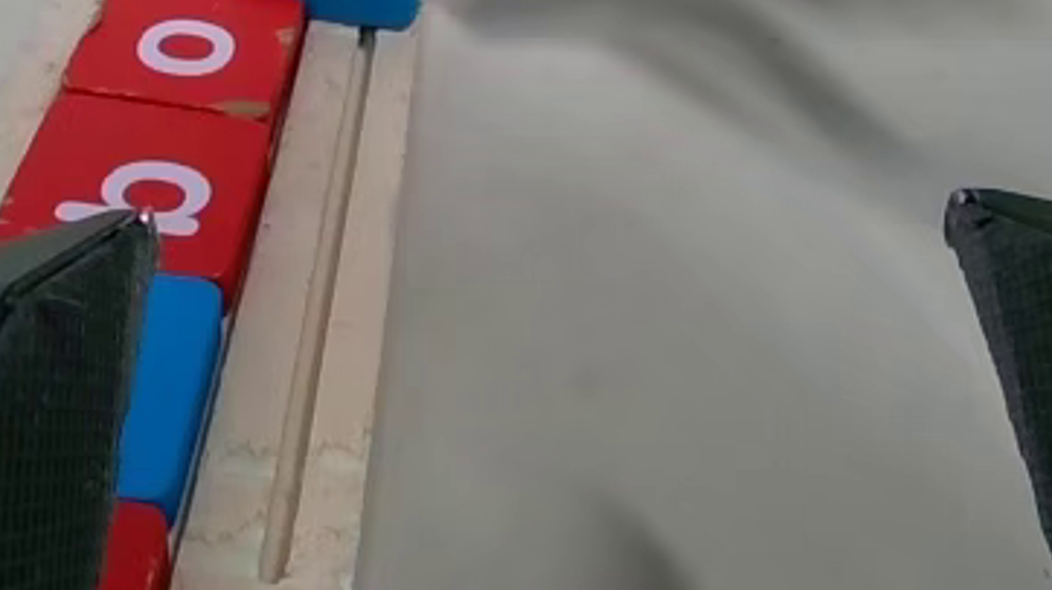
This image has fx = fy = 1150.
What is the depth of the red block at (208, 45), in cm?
18.1
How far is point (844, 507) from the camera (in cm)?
14.4
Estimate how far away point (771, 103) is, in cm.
20.5
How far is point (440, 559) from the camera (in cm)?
13.1
